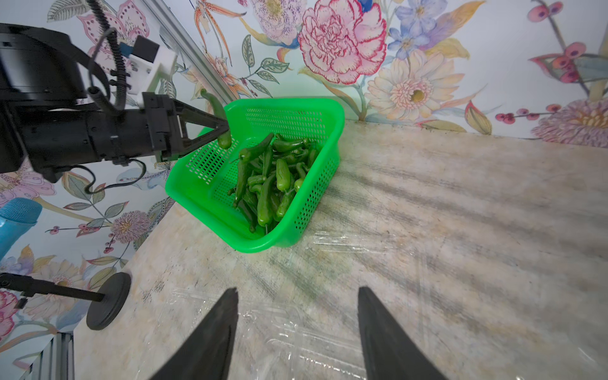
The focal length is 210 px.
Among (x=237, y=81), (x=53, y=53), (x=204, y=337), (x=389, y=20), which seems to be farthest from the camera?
(x=237, y=81)

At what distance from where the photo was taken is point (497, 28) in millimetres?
213

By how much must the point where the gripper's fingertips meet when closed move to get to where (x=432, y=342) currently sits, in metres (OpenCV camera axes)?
(0.141, 0.105, 0.126)

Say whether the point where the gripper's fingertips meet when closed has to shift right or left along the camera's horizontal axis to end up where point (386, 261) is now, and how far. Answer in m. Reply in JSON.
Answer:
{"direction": "right", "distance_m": 0.118}

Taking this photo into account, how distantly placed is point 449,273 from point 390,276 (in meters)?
0.063

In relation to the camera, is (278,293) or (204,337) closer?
(204,337)

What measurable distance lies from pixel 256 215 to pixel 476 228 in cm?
32.1

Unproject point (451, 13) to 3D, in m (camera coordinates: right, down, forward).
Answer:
(0.163, -0.165, 0.223)

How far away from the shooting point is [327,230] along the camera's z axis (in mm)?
342

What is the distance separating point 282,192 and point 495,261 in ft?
0.877

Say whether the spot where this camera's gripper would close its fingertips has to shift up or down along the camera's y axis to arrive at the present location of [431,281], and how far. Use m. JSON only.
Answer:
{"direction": "down", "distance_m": 0.058}

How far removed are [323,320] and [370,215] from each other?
5.92 inches

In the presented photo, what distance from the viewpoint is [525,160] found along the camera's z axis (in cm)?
26.6

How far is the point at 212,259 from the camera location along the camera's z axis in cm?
42.6

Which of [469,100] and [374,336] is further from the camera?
[469,100]

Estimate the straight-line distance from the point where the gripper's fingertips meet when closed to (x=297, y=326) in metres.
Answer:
0.234

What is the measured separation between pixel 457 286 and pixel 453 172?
0.470 ft

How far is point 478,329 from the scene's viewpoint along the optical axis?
8.30 inches

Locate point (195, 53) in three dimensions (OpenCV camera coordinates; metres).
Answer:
(-0.268, -0.316, 0.563)

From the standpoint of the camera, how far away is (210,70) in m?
0.597

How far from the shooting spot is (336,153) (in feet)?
1.197

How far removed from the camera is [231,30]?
43.5 cm

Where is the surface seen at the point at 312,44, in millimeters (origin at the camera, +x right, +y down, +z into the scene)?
(27, -211, 351)

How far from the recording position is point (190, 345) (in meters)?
0.064

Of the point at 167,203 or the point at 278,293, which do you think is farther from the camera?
the point at 167,203

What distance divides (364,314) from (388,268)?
215 millimetres

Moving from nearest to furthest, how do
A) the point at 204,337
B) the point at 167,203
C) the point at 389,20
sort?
the point at 204,337, the point at 389,20, the point at 167,203
